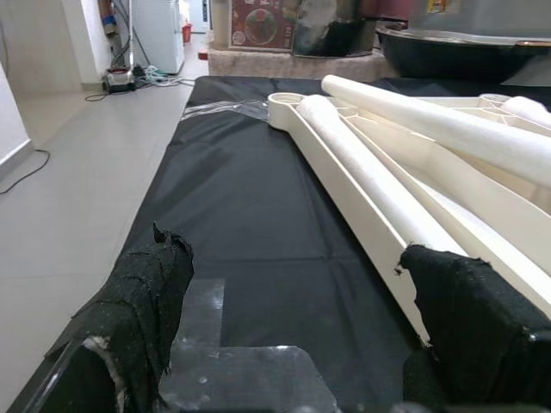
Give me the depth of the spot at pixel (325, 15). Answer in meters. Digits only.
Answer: 0.967
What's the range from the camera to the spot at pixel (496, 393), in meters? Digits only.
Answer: 0.066
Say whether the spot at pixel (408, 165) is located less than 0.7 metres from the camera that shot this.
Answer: yes
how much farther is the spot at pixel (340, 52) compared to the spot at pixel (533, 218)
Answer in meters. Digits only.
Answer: 0.774
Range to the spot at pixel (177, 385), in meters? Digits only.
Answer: 0.163
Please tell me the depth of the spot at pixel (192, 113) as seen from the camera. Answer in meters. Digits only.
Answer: 0.496
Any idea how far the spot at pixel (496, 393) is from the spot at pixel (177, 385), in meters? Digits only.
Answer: 0.139
